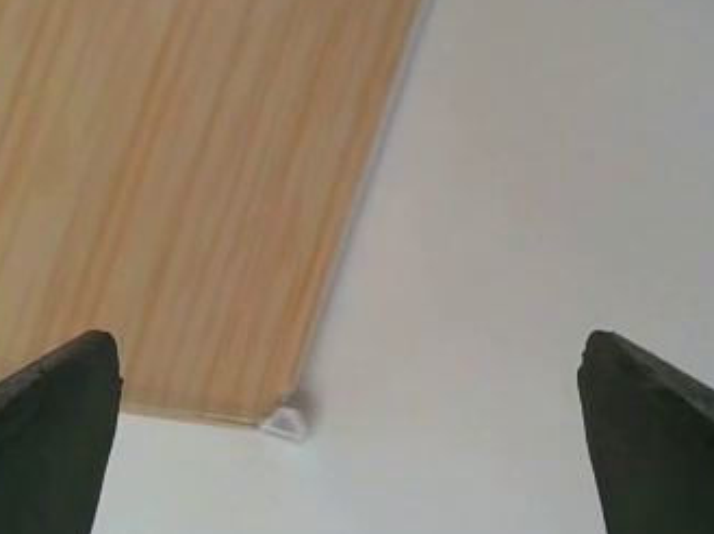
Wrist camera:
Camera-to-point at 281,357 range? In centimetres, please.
From where the picture was taken, the point at 281,357 is about 49.7 centimeters away.
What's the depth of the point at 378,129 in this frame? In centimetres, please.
The z-distance from the camera to the point at 378,129 is 53.2 centimeters.
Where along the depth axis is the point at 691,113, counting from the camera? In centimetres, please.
The z-distance from the camera to the point at 691,113 is 44.9 centimeters.
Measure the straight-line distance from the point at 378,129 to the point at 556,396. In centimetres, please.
Going straight from the point at 378,129 to the point at 556,396 covers 19.8 centimeters.
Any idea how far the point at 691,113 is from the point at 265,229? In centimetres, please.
A straight line from the point at 691,113 to the point at 265,229 would be 23.6 centimeters long.
